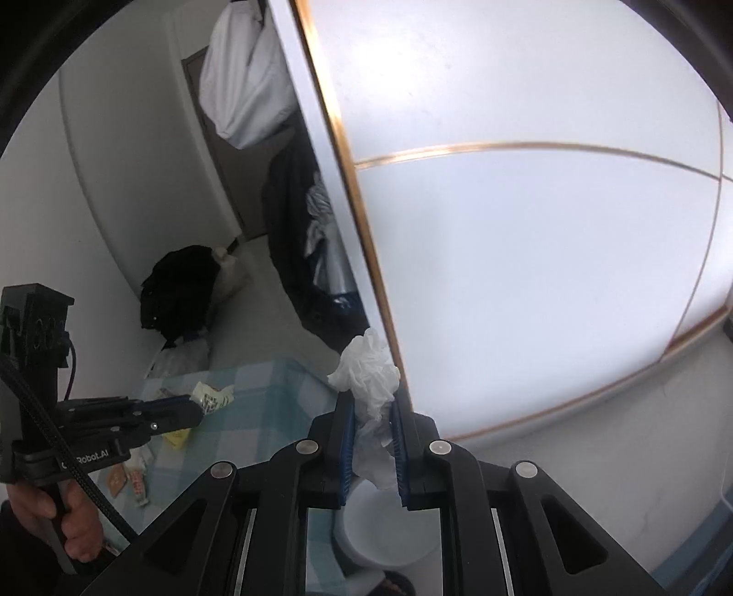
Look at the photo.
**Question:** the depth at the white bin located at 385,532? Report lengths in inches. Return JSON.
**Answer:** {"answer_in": 19.1}

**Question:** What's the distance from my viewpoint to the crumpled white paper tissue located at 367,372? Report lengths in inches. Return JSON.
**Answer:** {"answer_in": 4.8}

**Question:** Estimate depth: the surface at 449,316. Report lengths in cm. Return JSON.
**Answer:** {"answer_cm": 33.7}

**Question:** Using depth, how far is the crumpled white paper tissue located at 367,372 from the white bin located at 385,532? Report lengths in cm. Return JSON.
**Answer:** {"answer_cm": 57.2}

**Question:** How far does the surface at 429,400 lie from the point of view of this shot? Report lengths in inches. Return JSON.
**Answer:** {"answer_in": 17.8}

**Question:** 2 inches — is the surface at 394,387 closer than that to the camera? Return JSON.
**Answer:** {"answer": false}

